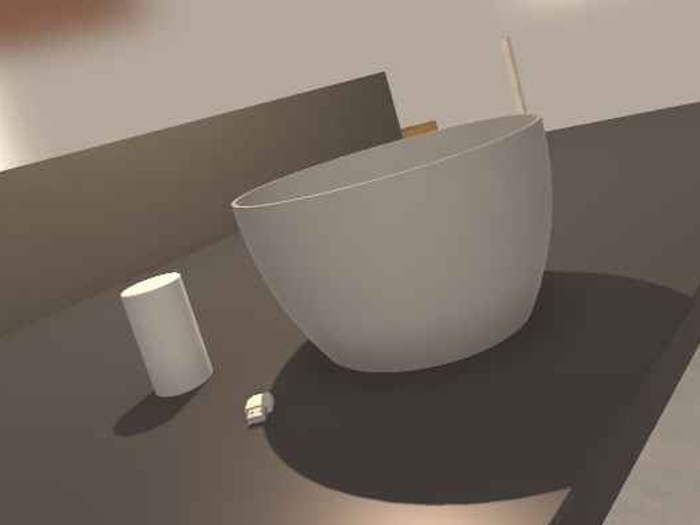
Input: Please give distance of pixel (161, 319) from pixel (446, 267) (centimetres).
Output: approximately 23.2 centimetres
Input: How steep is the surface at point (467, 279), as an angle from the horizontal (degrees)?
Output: approximately 75°
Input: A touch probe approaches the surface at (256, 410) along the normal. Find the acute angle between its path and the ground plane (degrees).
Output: approximately 83°
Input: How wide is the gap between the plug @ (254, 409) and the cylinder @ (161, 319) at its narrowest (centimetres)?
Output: approximately 7.8 centimetres
